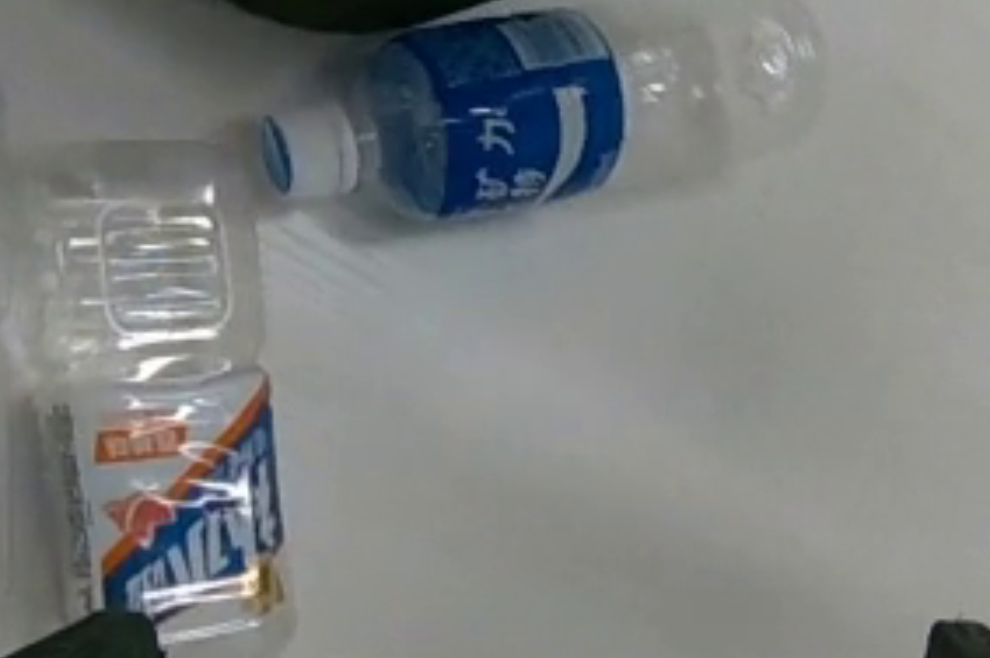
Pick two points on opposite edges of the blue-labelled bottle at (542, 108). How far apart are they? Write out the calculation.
Real size: about 6.2 cm
Opposite edges: (528, 14), (556, 201)
Size in pixels = sqrt((556 - 528)^2 + (201 - 14)^2) = 189 px
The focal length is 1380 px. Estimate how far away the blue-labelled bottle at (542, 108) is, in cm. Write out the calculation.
Distance from the camera = focal length * real size / size in pixels = 1380 * 6.2 / 189 = 45.3 cm
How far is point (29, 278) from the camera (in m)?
0.40
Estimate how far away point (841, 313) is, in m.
0.60
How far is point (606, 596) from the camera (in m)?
0.54
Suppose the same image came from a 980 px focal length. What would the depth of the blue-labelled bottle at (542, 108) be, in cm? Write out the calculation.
Distance from the camera = focal length * real size / size in pixels = 980 * 6.2 / 189 = 32.1 cm
